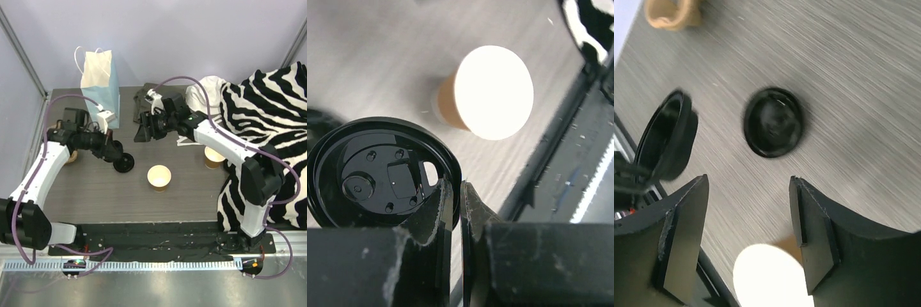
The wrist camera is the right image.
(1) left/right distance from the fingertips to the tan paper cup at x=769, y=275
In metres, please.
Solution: 0.018m to the right
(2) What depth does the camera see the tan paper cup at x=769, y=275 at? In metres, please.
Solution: around 0.238m
